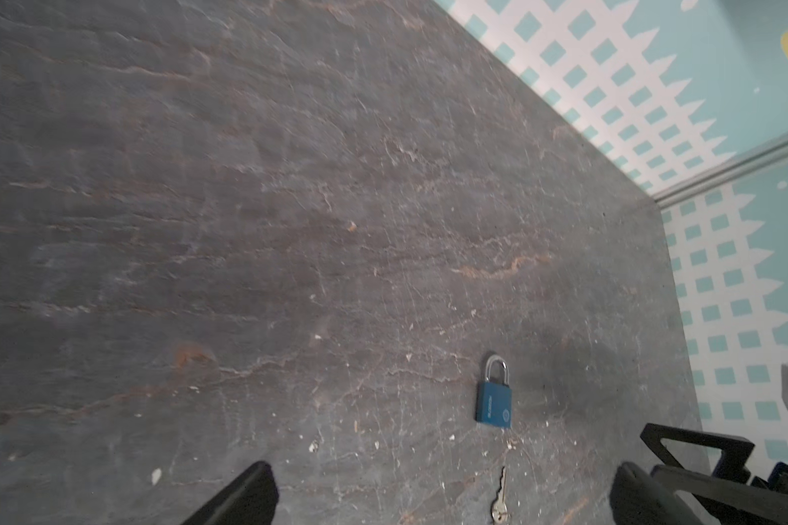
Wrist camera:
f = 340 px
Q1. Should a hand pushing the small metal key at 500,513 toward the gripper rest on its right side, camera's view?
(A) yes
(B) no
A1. (A)

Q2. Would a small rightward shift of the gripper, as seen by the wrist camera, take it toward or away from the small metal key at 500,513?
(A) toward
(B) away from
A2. (A)

